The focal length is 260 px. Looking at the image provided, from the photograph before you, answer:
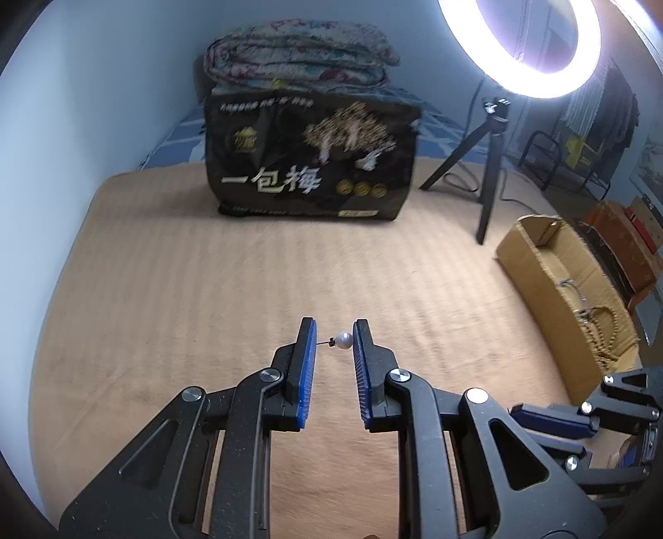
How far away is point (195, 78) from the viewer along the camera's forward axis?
648 mm

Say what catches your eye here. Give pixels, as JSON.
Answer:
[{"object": "pearl stud", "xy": [342, 341]}]

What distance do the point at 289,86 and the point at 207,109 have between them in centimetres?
75.2

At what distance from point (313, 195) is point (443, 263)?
0.169 m

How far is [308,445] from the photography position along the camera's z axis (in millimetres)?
147

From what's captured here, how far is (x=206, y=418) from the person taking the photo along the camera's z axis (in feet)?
0.201

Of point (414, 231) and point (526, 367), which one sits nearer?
point (526, 367)

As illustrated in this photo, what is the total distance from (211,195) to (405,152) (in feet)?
0.839

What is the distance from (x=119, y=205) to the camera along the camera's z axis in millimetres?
283

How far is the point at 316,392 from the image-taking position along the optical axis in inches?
6.91

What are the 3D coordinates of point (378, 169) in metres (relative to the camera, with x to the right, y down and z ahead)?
(0.051, -0.103, 0.269)

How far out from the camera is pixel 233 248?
0.260 m

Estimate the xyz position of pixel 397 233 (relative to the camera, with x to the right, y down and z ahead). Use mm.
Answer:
(79, -34, 304)

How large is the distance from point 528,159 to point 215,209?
98.75 inches

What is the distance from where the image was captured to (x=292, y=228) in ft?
0.954

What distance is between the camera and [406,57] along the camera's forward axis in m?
1.103

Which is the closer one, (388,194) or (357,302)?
(357,302)

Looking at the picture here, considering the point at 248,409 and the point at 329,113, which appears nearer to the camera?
the point at 248,409
